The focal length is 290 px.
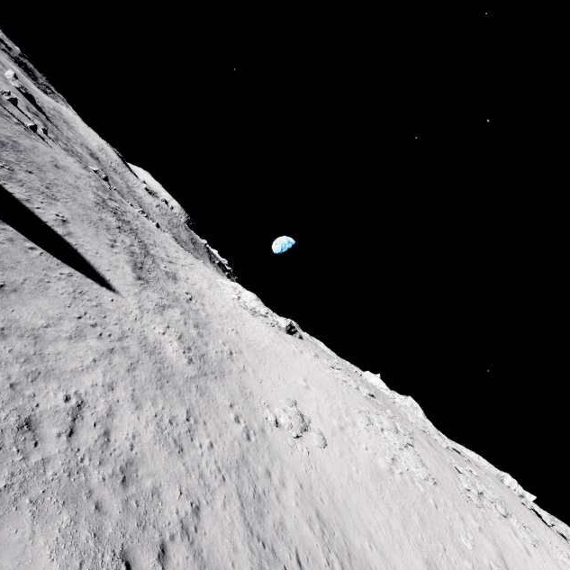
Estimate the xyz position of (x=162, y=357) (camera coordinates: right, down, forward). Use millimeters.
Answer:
(-6884, 4067, 16157)

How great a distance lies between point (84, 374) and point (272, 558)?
30.3ft

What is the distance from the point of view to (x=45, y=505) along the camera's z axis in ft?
20.5

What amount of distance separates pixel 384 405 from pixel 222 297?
80.0 feet

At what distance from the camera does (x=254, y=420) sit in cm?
1753

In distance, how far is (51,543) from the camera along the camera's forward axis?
19.0 feet

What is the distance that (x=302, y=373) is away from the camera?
29.8 metres

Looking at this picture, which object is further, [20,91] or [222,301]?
[20,91]

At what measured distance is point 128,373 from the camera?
498 inches

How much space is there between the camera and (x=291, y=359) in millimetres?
31674

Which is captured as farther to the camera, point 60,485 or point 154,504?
point 154,504

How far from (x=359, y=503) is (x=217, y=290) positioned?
29958mm

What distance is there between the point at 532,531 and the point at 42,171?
55185 millimetres

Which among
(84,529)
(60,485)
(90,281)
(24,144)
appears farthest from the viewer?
(24,144)

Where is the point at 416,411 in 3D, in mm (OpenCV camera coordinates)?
(20030, 19440, 44015)

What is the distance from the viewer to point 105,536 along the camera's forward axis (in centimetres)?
665

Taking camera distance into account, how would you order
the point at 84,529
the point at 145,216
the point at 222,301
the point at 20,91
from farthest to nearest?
1. the point at 20,91
2. the point at 145,216
3. the point at 222,301
4. the point at 84,529

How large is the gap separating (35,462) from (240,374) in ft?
50.0

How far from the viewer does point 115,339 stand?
14.2 m

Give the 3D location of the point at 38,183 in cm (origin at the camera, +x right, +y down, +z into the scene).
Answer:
(-1797, -737, 2093)

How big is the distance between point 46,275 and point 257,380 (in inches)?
598

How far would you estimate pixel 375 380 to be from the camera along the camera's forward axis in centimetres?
4728

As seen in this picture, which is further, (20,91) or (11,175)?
(20,91)
